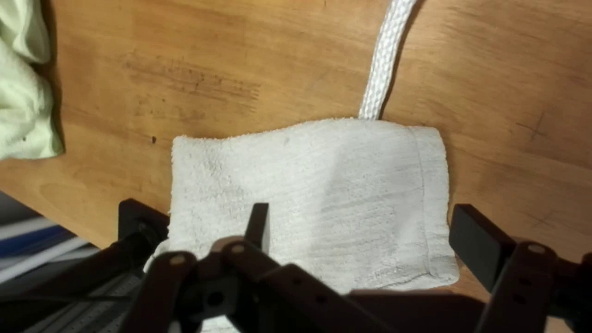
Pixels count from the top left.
Measured from the camera, point (307, 159) is 225 mm away.
The depth of the white cloth near (300, 176) is 229 mm.
Measured from the camera, point (154, 272) is 97 mm away.
Point (398, 115) sits 213 mm from the camera.
